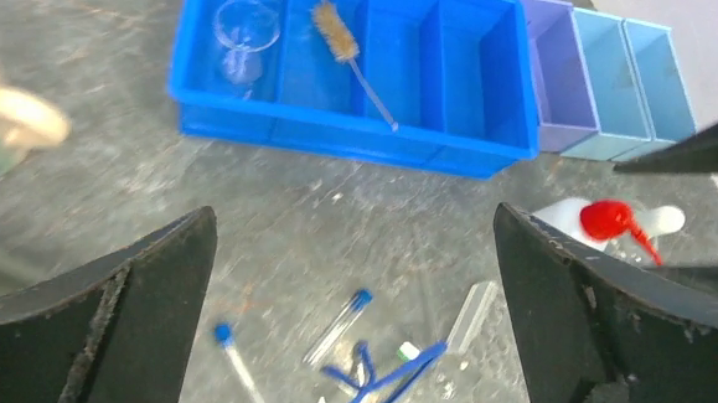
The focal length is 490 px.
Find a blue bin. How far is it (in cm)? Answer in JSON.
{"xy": [473, 125], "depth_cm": 56.6}
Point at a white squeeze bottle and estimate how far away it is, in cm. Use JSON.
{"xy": [594, 223], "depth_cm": 41.4}
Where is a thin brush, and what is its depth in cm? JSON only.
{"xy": [341, 41], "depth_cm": 50.2}
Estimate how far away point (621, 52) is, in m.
0.604
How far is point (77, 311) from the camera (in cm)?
7.7
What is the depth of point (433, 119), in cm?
51.2
